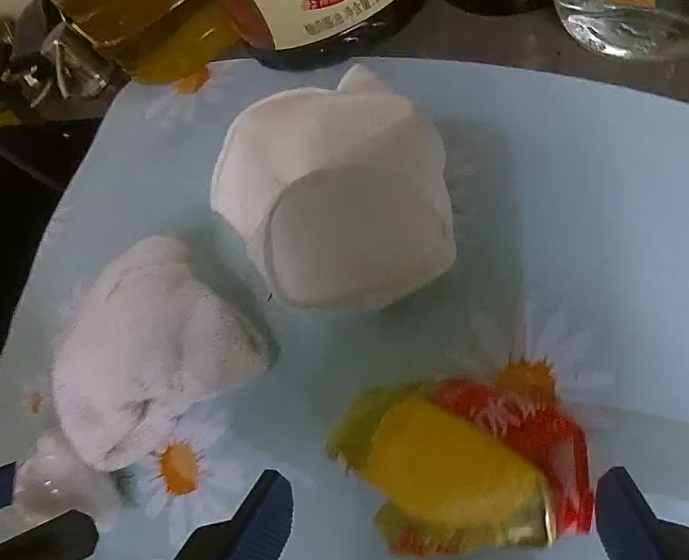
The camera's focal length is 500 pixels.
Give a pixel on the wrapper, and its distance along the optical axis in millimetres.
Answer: column 469, row 472, 115 mm
